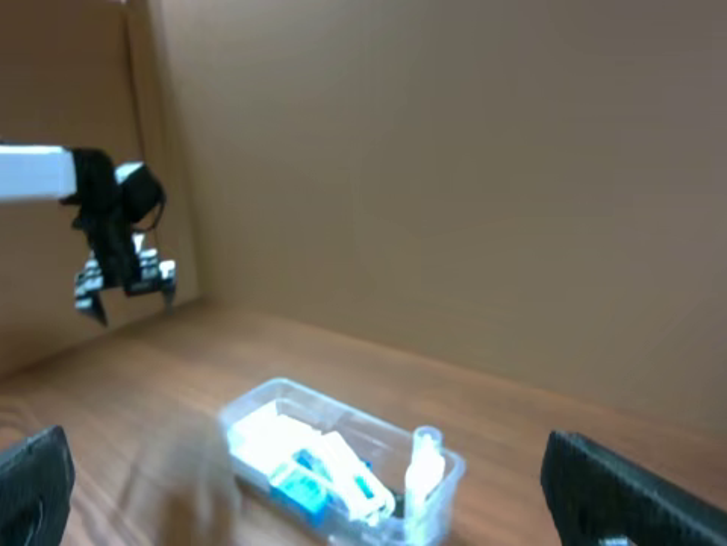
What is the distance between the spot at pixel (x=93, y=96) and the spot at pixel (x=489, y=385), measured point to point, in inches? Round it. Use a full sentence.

Taking depth into account, the spot at pixel (x=93, y=96) and the spot at pixel (x=489, y=385) are 40 inches apart.

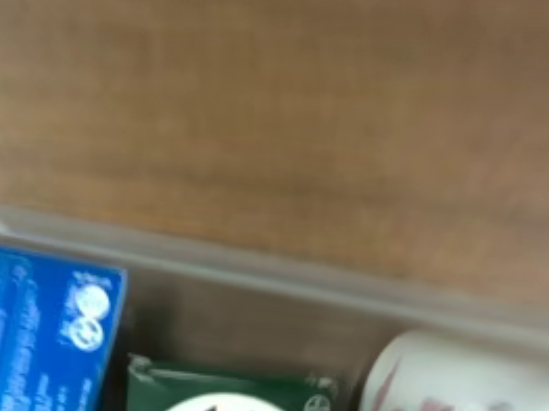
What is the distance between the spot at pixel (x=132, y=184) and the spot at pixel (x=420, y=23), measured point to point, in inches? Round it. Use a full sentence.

Taking depth into account, the spot at pixel (x=132, y=184) and the spot at pixel (x=420, y=23) are 4 inches apart.

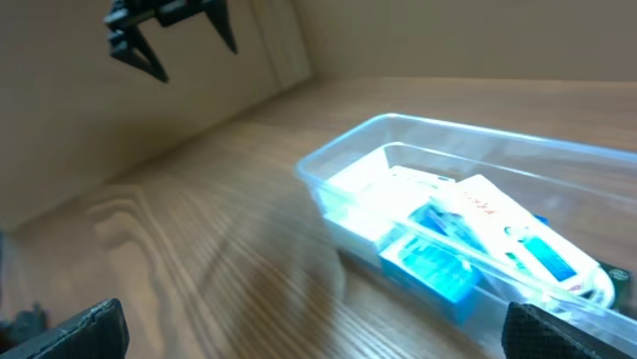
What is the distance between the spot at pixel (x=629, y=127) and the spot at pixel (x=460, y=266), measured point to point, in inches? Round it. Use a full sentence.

Taking depth into account, the spot at pixel (x=629, y=127) and the spot at pixel (x=460, y=266) are 12 inches apart.

